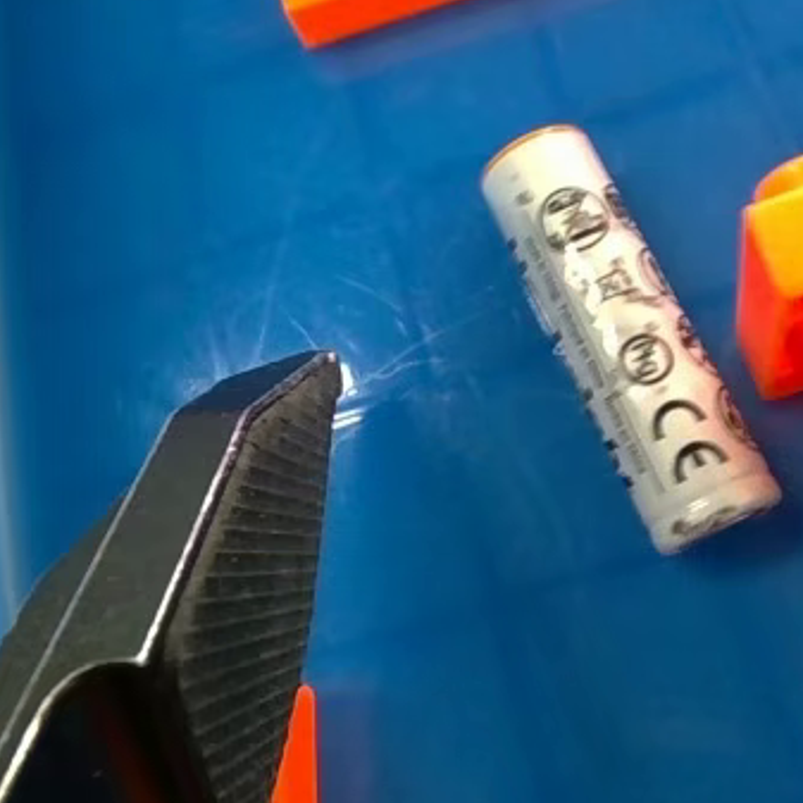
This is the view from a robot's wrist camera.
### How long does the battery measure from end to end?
Approx. 5.0 cm.

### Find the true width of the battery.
Approx. 1.4 cm.

